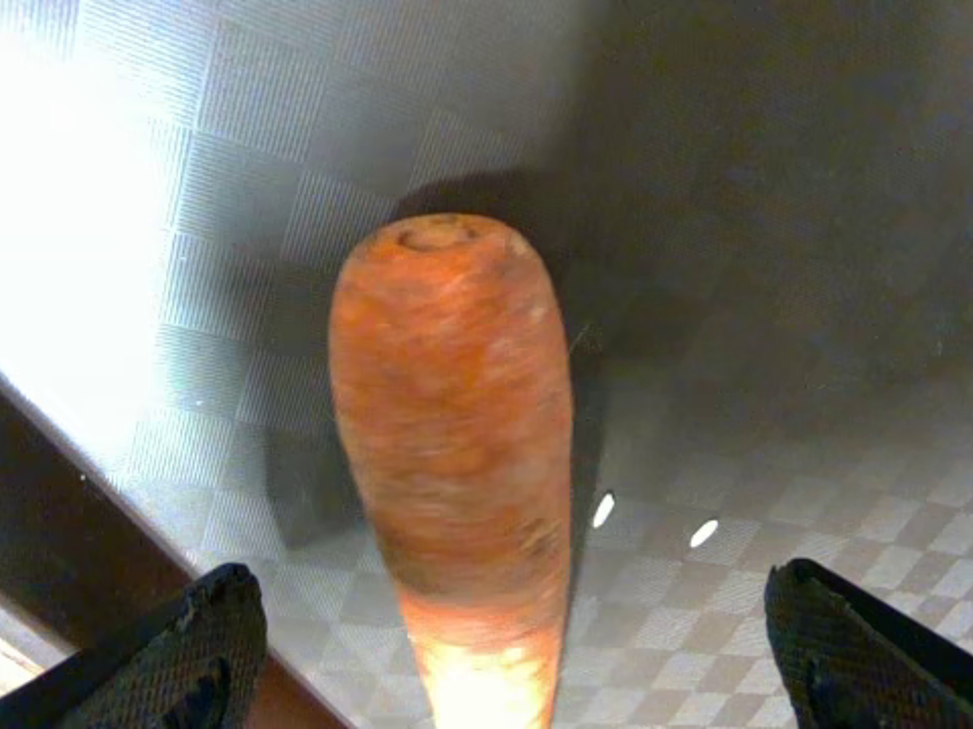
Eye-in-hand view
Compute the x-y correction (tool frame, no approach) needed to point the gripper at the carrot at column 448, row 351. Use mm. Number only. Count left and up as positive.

6, 40

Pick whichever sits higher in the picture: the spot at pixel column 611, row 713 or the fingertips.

the fingertips

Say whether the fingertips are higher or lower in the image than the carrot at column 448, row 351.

lower

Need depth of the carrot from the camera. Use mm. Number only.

77

